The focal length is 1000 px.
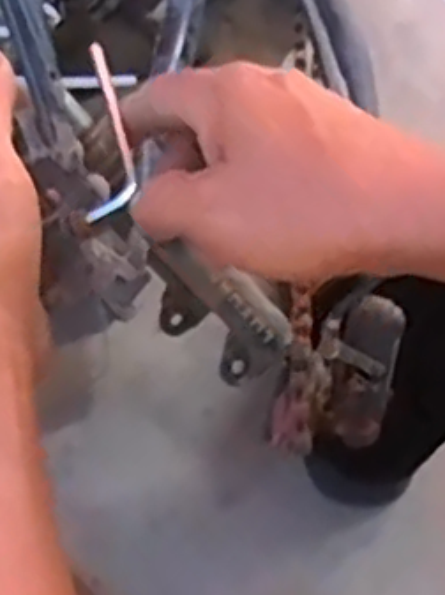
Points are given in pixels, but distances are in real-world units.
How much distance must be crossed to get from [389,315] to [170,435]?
0.46m

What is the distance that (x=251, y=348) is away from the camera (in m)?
0.76

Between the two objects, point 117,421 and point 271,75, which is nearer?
point 271,75

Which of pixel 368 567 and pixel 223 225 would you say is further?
pixel 368 567

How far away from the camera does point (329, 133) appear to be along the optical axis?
35.4 centimetres

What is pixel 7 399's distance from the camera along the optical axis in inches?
14.71

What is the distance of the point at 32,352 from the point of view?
15.40 inches

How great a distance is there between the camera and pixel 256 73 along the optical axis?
14.74 inches

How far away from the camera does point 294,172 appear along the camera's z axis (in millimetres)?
353

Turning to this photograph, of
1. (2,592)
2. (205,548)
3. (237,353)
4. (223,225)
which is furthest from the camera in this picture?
(205,548)

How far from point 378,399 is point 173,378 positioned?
1.451 feet

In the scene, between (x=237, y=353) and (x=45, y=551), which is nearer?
(x=45, y=551)

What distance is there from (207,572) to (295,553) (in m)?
0.08

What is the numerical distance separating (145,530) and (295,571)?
13.6 centimetres

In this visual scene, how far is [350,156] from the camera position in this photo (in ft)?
1.15

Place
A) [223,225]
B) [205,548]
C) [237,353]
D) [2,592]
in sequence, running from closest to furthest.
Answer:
[2,592] → [223,225] → [237,353] → [205,548]

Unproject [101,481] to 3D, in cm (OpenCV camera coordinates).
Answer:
(-10.7, 16.2, 87.1)

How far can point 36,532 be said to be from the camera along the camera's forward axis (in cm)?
35.0

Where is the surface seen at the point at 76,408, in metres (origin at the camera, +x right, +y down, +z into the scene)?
(-0.130, 0.100, 0.889)

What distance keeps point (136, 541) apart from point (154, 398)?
5.09 inches

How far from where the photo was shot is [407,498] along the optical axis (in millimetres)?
891

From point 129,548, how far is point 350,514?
19.7cm

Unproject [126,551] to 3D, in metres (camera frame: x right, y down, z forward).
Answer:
(-0.083, 0.219, 0.848)
